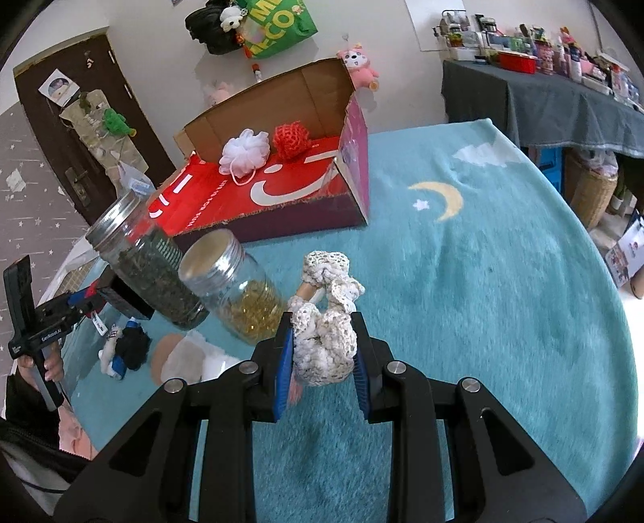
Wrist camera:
- lens-to-spot at pixel (385, 327) distance: 144 millimeters
- lens-to-spot at pixel (378, 389) distance: 70 millimeters
- lens-to-spot at pixel (413, 123) distance: 1086 millimeters
